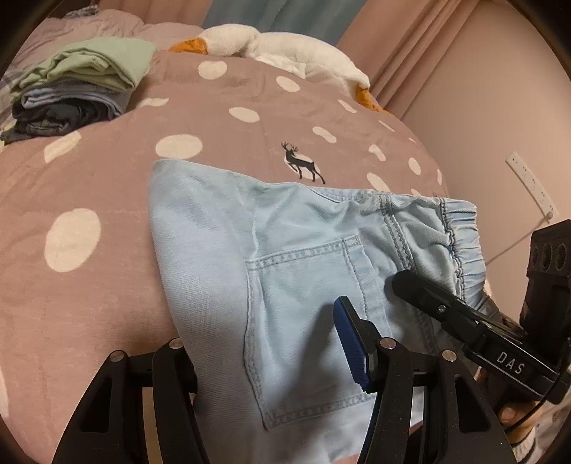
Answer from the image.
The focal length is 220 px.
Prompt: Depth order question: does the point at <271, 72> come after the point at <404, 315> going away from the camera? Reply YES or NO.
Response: YES

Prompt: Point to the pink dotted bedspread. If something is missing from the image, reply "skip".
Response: <107, 200>

